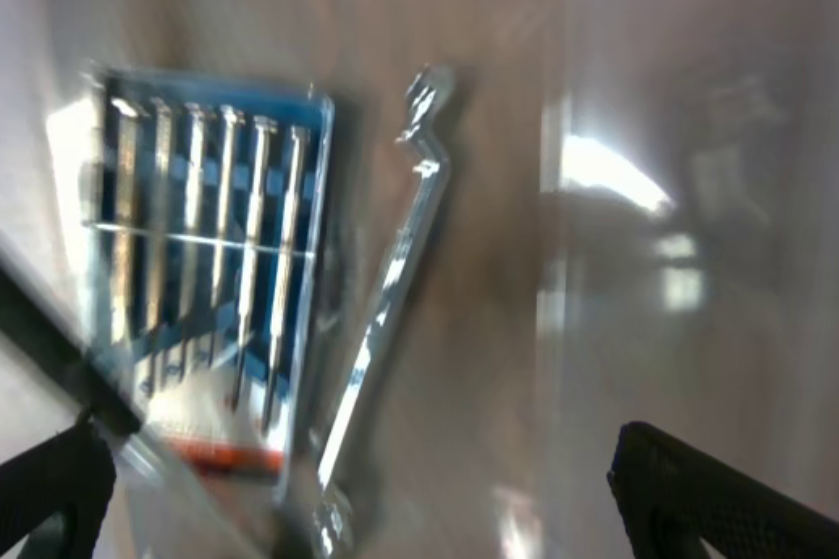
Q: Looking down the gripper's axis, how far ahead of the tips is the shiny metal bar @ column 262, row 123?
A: 10.7 centimeters
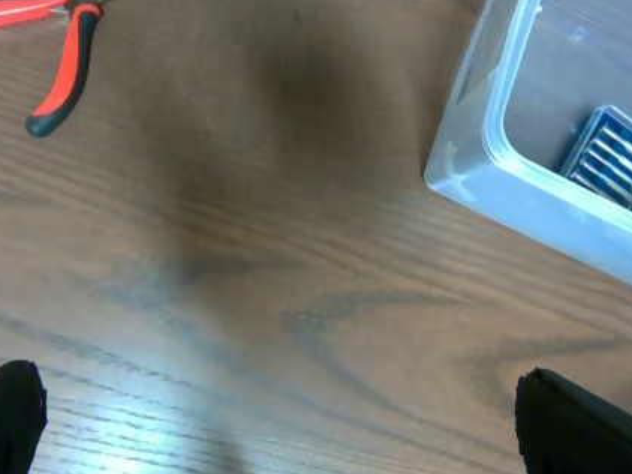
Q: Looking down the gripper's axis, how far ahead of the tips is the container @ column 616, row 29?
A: 28.8 centimeters
